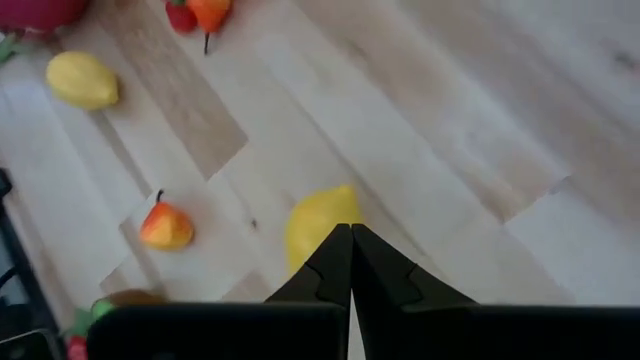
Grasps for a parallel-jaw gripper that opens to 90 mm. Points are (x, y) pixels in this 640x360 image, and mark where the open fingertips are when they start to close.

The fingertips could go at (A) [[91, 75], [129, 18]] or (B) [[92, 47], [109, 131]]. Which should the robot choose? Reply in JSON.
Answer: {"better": "B", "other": "finger_hits_object"}

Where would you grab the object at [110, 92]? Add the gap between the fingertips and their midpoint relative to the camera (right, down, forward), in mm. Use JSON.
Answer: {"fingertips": [[87, 124], [114, 51]], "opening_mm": 65, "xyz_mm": [-184, -78, 269]}

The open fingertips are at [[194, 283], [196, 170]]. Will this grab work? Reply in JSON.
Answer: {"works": false, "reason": "slips"}

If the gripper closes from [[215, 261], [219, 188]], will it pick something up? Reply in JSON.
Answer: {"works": false, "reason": "misses"}

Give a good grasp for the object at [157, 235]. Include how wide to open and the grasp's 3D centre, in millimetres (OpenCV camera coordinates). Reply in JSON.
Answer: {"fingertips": [[174, 261], [175, 191]], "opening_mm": 51, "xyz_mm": [-107, 33, 238]}

